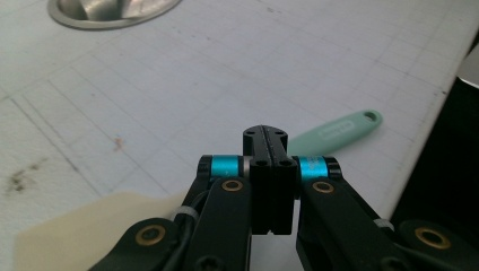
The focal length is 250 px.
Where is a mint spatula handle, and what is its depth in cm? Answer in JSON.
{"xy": [337, 133], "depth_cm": 14.8}
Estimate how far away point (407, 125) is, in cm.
15.8
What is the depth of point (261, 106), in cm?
17.0
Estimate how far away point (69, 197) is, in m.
0.135
